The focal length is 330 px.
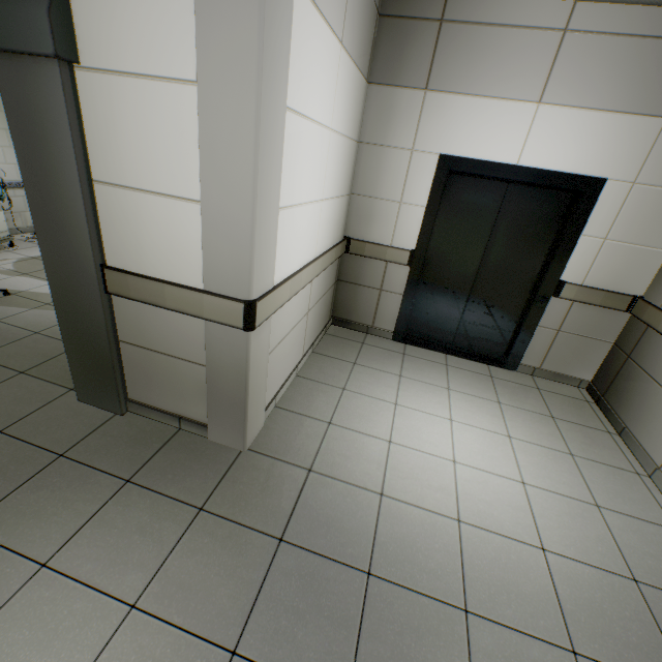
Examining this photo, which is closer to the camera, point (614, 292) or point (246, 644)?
point (246, 644)

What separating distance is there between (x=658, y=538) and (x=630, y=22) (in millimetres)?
3820

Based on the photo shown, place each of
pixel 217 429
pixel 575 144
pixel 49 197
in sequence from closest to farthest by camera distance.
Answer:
pixel 49 197
pixel 217 429
pixel 575 144

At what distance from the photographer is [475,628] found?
160 cm

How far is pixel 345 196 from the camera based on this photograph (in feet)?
11.3

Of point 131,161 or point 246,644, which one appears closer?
point 246,644

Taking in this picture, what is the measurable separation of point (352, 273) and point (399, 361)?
3.92 ft

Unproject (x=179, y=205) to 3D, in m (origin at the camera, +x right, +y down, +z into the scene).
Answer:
(-0.79, -0.66, 1.73)

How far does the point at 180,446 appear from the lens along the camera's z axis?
7.53 ft

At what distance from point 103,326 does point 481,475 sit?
282 centimetres

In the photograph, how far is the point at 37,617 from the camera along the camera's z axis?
141 centimetres

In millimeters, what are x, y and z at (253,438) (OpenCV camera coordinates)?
(-566, 786, 2432)

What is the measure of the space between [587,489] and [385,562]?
1753 millimetres

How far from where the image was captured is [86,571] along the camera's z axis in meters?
1.58

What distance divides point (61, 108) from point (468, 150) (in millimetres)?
3158

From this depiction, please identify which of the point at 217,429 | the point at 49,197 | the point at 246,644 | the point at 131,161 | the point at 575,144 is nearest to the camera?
the point at 246,644

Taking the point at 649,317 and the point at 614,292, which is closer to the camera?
the point at 649,317

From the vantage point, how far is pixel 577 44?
272 centimetres

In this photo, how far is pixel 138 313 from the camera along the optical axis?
6.92 feet

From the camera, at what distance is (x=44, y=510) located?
179cm

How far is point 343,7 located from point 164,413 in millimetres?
2986

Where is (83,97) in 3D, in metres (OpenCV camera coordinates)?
(-1.22, -1.15, 1.63)

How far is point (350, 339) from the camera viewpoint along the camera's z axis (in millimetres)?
4059
